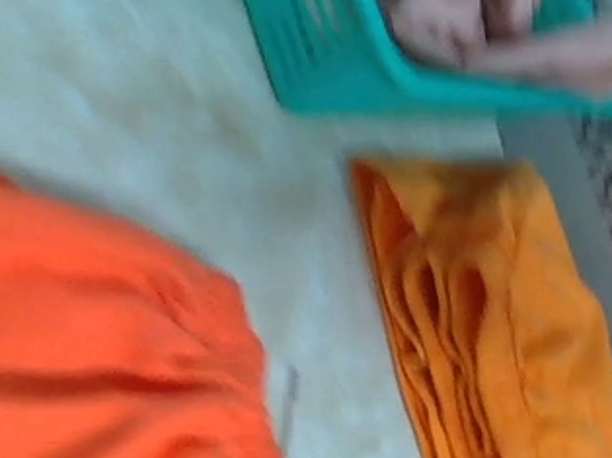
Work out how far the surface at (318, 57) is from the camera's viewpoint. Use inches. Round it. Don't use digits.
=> Seventeen inches.
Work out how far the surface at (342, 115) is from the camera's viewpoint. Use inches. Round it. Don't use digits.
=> Twenty inches.
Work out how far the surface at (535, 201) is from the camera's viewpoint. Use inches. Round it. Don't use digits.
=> Twenty-three inches.
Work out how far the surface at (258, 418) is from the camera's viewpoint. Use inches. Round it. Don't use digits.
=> Thirteen inches.
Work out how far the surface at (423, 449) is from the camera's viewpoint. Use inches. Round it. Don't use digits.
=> Nineteen inches.
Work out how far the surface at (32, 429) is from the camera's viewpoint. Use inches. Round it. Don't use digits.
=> Ten inches.
